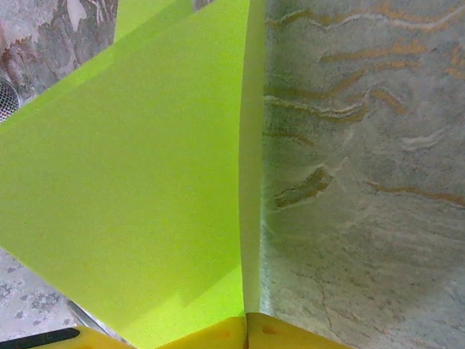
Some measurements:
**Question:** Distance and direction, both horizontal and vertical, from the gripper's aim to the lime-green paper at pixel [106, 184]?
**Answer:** Left by 4.2cm and up by 3.5cm.

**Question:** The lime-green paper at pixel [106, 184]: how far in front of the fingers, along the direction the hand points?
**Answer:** Approximately 2.3cm.

